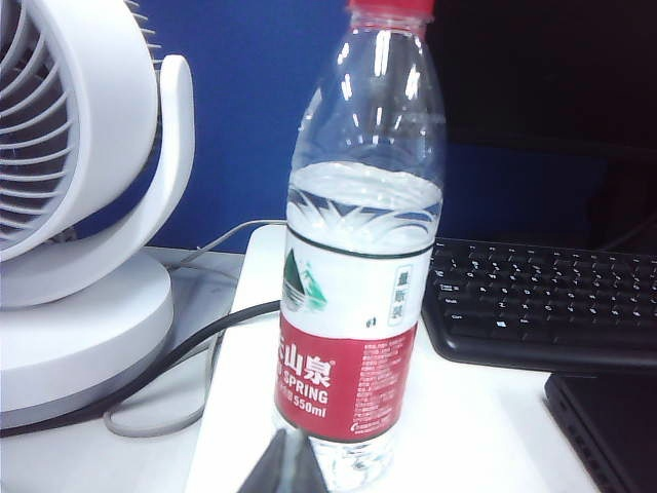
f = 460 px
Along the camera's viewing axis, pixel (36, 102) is 0.25 m out.
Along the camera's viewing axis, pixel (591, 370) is 0.32 m out.
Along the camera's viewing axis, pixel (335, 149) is 0.17 m out.
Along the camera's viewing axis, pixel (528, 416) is 0.28 m out.
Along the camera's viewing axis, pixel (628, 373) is 0.31 m out.
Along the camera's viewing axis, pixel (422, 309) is 0.38 m out.
